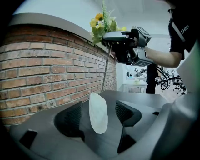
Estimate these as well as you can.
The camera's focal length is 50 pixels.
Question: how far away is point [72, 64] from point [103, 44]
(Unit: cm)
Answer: ~32.9 cm

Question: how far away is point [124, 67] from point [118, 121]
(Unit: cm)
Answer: ~152.3 cm

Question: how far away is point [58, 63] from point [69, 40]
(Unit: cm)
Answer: ~23.7 cm

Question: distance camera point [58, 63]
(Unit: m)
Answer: ~0.273 m

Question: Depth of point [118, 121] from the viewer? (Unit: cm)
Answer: ~21.2 cm

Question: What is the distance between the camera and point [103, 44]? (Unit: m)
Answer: ~0.153 m

